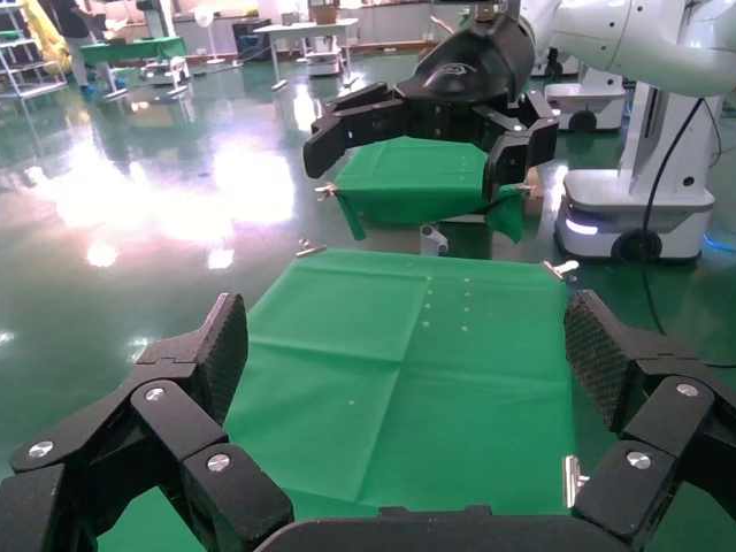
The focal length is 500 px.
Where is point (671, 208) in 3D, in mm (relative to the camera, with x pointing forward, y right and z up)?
(1955, 1198, 266)

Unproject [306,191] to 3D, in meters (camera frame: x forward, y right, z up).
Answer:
(3.306, -0.404, 0.555)

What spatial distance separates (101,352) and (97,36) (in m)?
5.23

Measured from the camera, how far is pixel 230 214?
9.935 feet

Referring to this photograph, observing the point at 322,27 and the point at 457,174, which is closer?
the point at 457,174

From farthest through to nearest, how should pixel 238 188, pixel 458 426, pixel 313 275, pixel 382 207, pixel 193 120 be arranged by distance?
pixel 193 120 → pixel 238 188 → pixel 382 207 → pixel 313 275 → pixel 458 426

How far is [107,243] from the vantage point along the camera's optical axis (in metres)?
2.76

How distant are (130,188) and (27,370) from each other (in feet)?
5.81

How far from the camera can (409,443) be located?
26.62 inches

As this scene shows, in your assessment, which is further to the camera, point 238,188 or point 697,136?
point 238,188

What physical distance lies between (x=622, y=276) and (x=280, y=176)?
2329 millimetres

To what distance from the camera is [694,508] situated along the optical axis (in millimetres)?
1137

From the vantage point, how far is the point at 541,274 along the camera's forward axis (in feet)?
3.35

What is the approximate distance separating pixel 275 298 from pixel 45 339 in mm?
1618

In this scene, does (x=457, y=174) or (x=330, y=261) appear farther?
(x=457, y=174)

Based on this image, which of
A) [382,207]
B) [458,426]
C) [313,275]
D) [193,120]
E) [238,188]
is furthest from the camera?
[193,120]

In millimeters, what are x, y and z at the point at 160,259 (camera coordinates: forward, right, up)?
(2610, -1079, 86)

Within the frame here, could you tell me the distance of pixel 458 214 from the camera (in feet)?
4.87

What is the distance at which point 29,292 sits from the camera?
2.36 metres

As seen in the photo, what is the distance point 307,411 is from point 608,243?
1.83 metres

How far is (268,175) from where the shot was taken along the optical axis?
11.608ft

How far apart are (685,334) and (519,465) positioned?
146.7 centimetres

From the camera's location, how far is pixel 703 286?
2.01 meters
